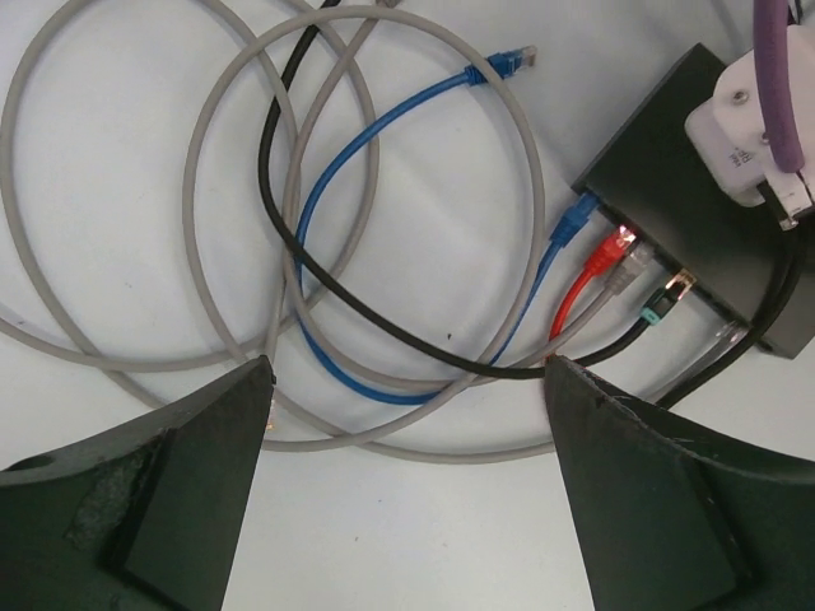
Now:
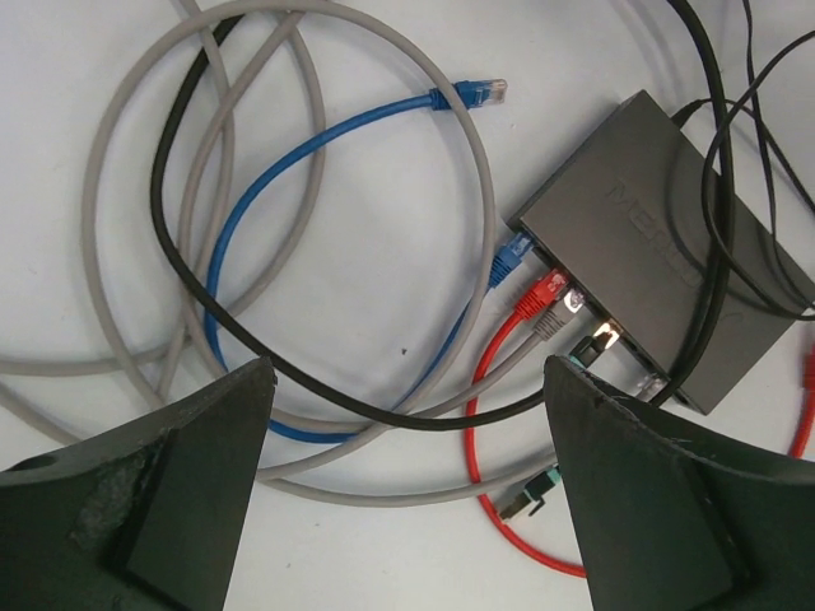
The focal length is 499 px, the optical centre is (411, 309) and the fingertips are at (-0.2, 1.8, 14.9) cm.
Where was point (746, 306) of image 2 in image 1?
out of view
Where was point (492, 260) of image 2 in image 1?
[555, 221]
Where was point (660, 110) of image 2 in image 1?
[718, 61]
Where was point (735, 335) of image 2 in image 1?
out of view
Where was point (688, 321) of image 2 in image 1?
[771, 266]
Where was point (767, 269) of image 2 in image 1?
out of view
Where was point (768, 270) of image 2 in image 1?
out of view
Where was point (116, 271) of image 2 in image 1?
[217, 269]
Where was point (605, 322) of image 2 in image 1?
[677, 273]
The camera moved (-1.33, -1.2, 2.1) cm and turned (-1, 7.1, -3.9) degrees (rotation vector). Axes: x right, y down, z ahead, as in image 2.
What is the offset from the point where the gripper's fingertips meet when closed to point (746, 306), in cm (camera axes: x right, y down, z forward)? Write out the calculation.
Same point in image 1: out of view, so can't triangulate
Depth by eye ~ 28.3 cm
Right of the camera ~ 19.2 cm
Down from the camera ~ -0.2 cm
From the fingertips = (right, down, depth) - fingertips = (19.2, -0.2, 28.3) - (-0.2, 1.8, 14.9) = (19.4, -2.0, 13.4) cm
Is that point where the fingertips would close? no
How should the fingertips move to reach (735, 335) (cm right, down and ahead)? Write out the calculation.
Same point in image 1: out of view, so can't triangulate
Depth by eye ~ 28.3 cm
Right of the camera ~ 18.6 cm
Down from the camera ~ 1.5 cm
From the fingertips = (right, down, depth) - fingertips = (18.6, 1.5, 28.3) - (-0.2, 1.8, 14.9) = (18.8, -0.3, 13.4) cm
Is that point where the fingertips would close? no
